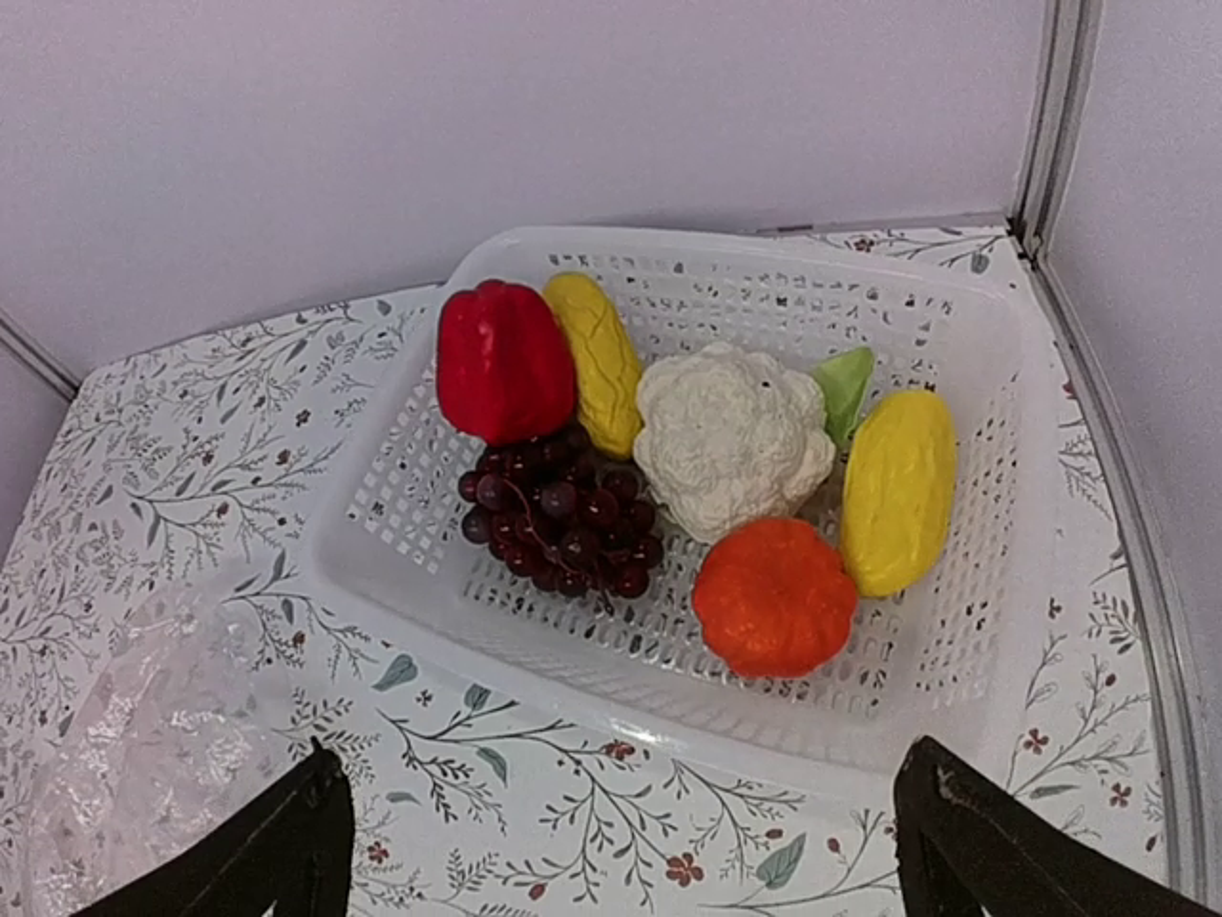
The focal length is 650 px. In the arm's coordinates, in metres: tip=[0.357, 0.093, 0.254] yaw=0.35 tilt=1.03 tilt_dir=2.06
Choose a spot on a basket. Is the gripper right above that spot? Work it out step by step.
Basket: at (936, 660)
Going straight down, the gripper lands at: (733, 812)
Error right in the picture: about 0.107 m
Error up in the picture: about 0.060 m
Picture right, in the arm's axes = (cos(yaw), sin(yaw)) = (cos(0.35), sin(0.35)) = (0.939, 0.343)
Picture up, in the arm's axes = (-sin(yaw), cos(yaw)) = (-0.343, 0.939)
Move = error right * picture right + error up * picture up = 0.107 * (0.939, 0.343) + 0.060 * (-0.343, 0.939) = (0.080, 0.093) m
Target = tip + move = (0.357, 0.093) + (0.080, 0.093) = (0.437, 0.186) m
Distance to move = sqrt(0.080^2 + 0.093^2) = 0.123 m
Lined up (within 0.02 m)? 0.123 >= 0.02, so no
